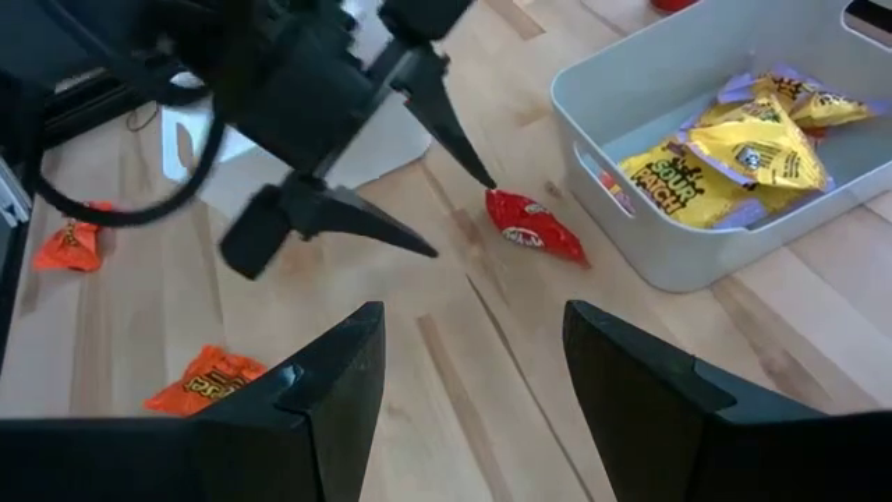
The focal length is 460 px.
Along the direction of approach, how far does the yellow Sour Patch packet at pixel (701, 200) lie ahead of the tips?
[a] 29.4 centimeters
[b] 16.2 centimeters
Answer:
b
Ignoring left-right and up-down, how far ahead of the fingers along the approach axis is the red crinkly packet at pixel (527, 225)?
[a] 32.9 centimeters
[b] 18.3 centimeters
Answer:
b
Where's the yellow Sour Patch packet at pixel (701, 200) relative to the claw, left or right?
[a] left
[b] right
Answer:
b
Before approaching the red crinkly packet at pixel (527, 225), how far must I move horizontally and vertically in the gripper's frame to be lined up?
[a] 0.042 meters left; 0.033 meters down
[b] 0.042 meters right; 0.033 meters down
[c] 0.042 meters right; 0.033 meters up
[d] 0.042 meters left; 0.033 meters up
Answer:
b
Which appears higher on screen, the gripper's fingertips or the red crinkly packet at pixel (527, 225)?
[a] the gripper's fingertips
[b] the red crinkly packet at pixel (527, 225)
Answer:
b
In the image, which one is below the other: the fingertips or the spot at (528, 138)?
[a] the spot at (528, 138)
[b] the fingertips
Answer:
b
